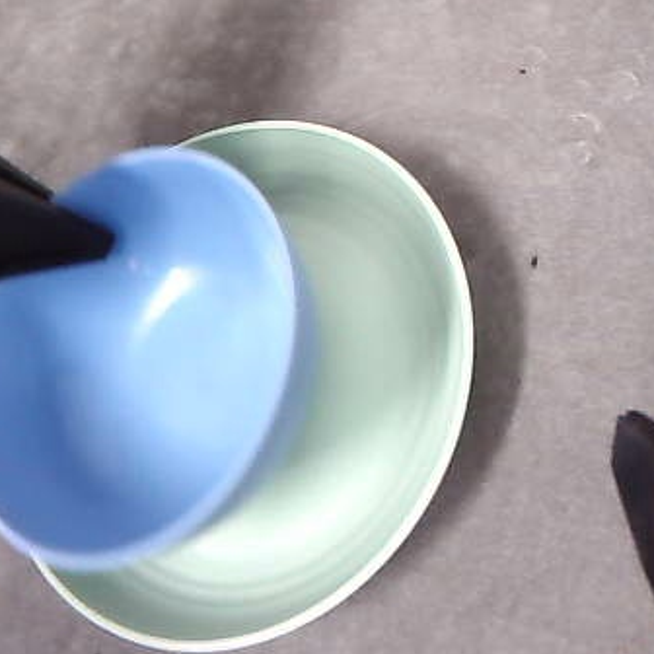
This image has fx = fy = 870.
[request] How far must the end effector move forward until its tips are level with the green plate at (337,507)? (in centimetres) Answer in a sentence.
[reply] The along-axis distance from the fingertips to the green plate at (337,507) works out to 14.9 centimetres.
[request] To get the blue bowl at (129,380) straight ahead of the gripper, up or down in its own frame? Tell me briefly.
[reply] Move the gripper down.
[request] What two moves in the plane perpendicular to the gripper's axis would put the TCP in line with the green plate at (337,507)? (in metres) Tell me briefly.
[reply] You'd move 0.016 metres to the right and 0.131 metres down.
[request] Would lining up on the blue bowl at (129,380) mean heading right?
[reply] No.
